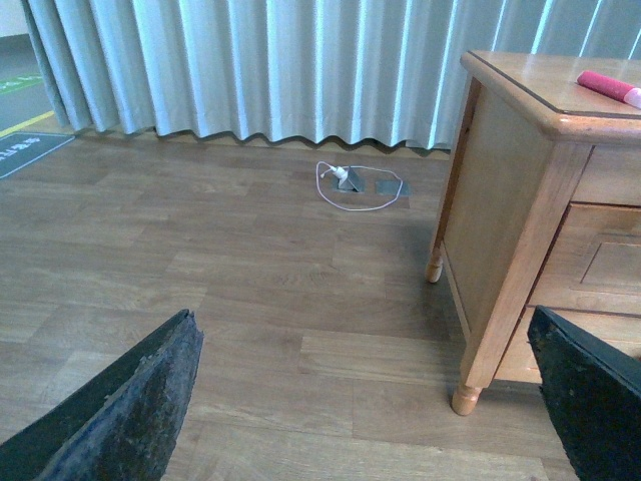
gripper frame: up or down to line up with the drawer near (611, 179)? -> Down
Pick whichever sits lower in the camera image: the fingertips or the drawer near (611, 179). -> The fingertips
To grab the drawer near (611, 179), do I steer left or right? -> Right
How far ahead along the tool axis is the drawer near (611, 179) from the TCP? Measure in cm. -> Roughly 31 cm
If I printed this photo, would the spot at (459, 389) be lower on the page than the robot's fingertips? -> Yes
